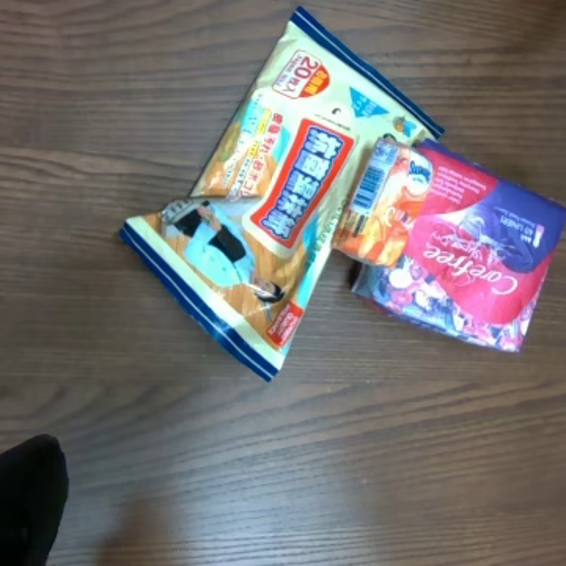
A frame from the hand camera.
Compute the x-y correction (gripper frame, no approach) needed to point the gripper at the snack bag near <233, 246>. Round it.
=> 2 inches left, then 2 inches down
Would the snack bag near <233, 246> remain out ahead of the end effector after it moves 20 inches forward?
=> No
